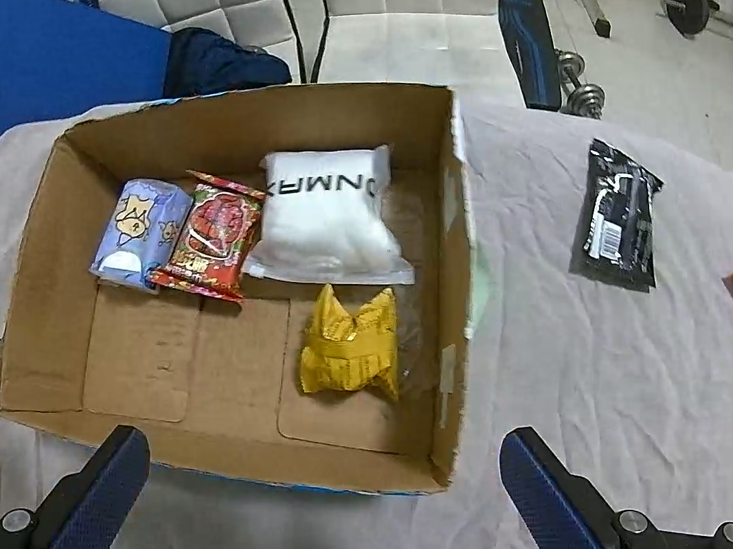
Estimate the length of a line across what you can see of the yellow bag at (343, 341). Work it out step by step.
Physical span ≈ 6.4 cm
Edges: (306, 339), (396, 344)
Span in pixels = sqrt((396 - 306)^2 + (344 - 339)^2) = 90 px
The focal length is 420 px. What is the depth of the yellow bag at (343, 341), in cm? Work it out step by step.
Distance from the camera = focal length * physical span / span in pixels = 420 * 6.4 / 90 = 29.9 cm
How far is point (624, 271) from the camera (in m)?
0.299
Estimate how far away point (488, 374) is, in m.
0.316
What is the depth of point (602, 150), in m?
0.316
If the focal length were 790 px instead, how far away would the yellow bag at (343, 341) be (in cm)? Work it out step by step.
Distance from the camera = focal length * physical span / span in pixels = 790 * 6.4 / 90 = 56.2 cm
